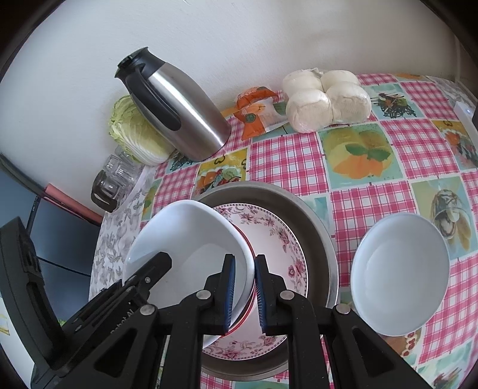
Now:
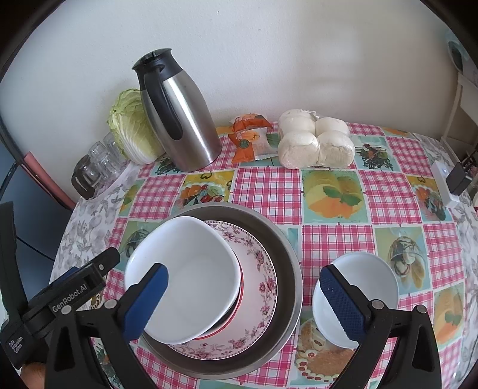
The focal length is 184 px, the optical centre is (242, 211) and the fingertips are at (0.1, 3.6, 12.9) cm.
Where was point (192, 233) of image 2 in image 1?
[190, 217]
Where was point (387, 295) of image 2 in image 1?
[434, 262]
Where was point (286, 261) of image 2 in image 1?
[315, 236]
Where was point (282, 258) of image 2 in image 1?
[309, 234]
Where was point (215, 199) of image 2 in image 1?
[231, 181]
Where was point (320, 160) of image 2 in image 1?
[335, 116]
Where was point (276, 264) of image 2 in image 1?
[303, 242]
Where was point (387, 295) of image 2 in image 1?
[436, 263]
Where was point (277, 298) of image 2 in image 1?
[308, 282]
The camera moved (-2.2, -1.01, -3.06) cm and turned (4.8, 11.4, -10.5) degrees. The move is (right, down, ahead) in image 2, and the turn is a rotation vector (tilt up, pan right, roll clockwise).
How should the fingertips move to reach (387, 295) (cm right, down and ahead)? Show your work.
In image 1: (434, 262)
Lens distortion: too large to triangulate
Depth: about 15.3 cm
Right of the camera: about 17.5 cm
Down from the camera: about 10.2 cm
Offset = (right, down, depth) - fingertips = (17.5, 10.2, 15.3) - (0.1, 3.6, 12.9) = (17.4, 6.6, 2.4) cm
Between the fingers? no
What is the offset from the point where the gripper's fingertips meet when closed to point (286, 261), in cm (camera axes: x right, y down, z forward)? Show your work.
In image 1: (315, 236)
Lens distortion: small
With the camera's turn undone = (315, 236) rotated by (-4.8, -11.4, 10.5) degrees = (269, 259)
Parallax in x = 269 - 286 = -17 px
Pixels from centre = 269 - 242 = 27 px
Depth = (focal length * move right - pixels from centre * move ahead) / parallax = (184 * (-2.2) - 27 * (-3.06)) / (-17) = (-404.8 - (-82.62)) / (-17) = -322.18 / (-17) = 19.0 cm
Right of the camera: about 4.8 cm
Down from the camera: about 5.4 cm
Offset = (right, down, depth) - fingertips = (4.8, 5.4, 19.0) - (0.1, 3.6, 12.9) = (4.7, 1.8, 6.1) cm
Between the fingers? no
